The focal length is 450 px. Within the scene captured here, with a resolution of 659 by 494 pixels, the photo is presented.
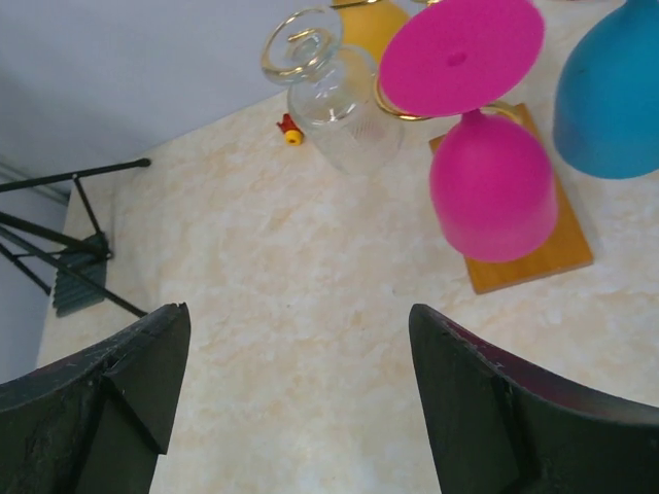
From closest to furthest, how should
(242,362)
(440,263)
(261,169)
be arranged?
(440,263) → (242,362) → (261,169)

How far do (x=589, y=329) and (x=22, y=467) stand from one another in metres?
0.501

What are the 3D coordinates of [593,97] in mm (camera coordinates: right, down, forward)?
(161, -91, 278)

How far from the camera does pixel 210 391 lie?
0.630 m

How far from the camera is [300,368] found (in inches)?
22.85

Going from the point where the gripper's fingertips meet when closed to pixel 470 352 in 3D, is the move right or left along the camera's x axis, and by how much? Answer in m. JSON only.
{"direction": "right", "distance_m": 0.043}

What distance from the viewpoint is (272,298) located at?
63.8cm

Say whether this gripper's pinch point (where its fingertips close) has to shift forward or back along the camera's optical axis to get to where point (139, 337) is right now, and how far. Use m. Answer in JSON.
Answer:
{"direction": "back", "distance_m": 0.043}

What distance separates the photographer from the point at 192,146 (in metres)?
0.844

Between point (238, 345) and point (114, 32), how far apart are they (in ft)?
1.656

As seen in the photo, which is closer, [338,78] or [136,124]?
[338,78]

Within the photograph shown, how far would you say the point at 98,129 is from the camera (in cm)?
83.9

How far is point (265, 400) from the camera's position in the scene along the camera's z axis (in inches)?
23.09

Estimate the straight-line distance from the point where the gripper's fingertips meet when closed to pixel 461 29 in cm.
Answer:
16.2

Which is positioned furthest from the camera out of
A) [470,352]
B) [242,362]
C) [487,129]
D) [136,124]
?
[136,124]

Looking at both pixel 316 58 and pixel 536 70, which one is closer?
pixel 316 58

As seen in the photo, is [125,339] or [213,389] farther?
[213,389]

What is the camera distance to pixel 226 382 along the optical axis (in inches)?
24.57

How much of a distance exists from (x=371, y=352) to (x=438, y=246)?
154mm

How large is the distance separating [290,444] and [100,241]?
55.1cm

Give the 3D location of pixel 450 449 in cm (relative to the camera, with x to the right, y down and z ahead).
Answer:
(2.9, 4.9, 10.9)

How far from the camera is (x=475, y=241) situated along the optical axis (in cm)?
31.5

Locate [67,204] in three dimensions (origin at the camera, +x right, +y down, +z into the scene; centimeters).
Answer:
(-62.2, -10.1, 102.1)

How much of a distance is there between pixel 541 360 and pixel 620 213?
177mm

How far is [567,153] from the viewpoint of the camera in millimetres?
332

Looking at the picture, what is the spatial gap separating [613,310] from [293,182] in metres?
0.447

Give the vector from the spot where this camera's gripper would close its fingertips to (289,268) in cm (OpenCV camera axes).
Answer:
(-4.6, 0.9, 49.4)
